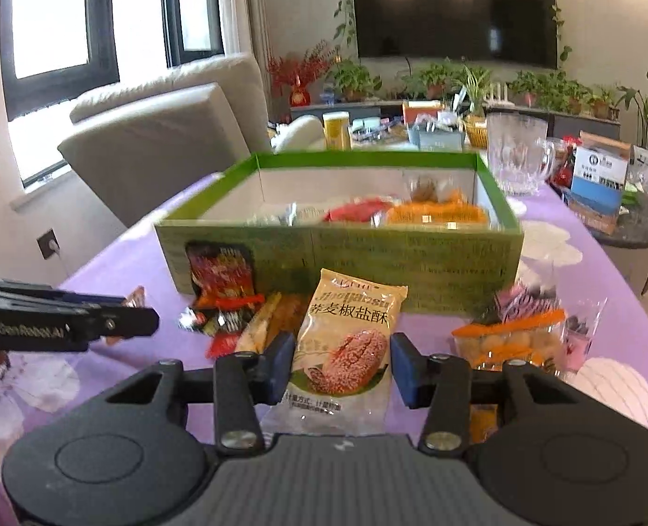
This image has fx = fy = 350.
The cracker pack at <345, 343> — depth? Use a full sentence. Seen from the camera, the cracker pack at <345, 343> lies at a depth of 0.4 ft.
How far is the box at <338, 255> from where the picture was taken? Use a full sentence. In this image, the depth of the box at <338, 255> is roughly 0.8 ft.
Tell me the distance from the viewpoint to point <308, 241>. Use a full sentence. The depth at point <308, 241> is 0.8 ft.
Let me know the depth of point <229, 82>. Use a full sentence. Point <229, 82> appears at a camera distance of 2.3 ft.
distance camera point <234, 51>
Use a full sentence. Along the camera's viewing axis, point <234, 51> is 6.7 ft out.
